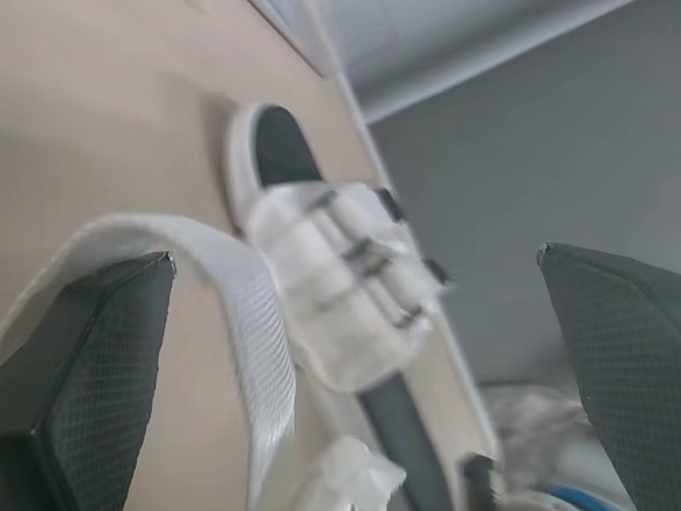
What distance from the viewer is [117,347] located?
2.87 inches

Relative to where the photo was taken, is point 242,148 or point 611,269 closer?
point 611,269

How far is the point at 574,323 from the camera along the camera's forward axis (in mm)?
92

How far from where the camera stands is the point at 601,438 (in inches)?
3.42

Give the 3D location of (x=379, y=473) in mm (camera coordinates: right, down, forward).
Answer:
(9, 49, 122)

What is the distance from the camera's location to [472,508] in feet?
0.72

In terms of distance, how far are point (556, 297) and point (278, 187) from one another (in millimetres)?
172

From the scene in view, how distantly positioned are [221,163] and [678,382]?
0.23 meters

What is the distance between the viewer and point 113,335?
0.234 ft

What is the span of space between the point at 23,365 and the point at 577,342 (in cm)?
8.2

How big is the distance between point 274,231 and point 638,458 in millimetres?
187

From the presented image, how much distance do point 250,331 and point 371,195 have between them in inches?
7.15

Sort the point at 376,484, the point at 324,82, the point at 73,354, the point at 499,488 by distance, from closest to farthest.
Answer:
the point at 73,354, the point at 376,484, the point at 499,488, the point at 324,82

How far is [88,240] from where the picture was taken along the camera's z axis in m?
0.08

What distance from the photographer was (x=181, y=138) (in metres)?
0.24

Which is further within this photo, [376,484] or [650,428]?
[376,484]

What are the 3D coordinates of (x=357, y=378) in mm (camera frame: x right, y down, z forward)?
(8, 58, 254)

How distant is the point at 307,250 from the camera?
0.801 ft

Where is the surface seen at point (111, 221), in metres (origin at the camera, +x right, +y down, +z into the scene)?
(-0.036, -0.005, 0.083)

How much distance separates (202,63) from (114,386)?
25.8 centimetres

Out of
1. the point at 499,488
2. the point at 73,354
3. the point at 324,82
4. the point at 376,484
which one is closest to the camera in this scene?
the point at 73,354

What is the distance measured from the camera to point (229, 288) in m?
0.09
